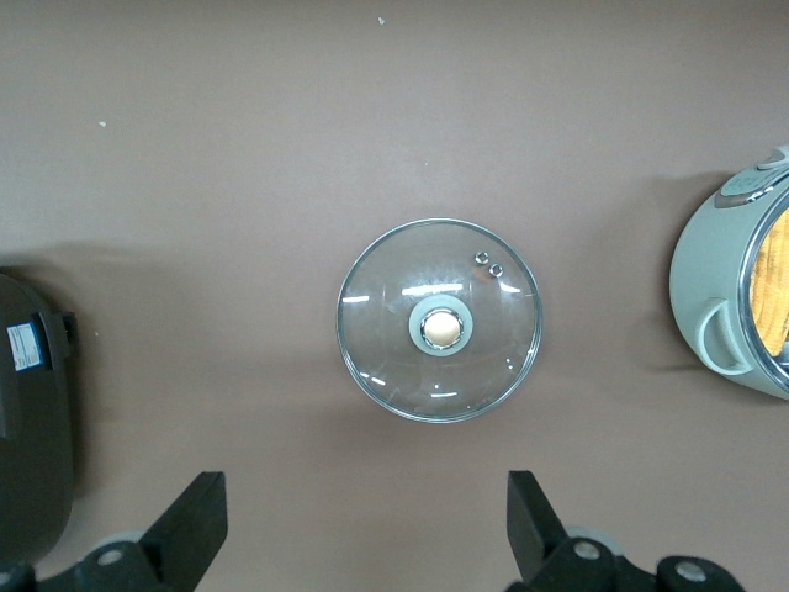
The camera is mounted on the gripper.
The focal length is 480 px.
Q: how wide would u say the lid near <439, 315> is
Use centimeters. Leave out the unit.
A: 23.6
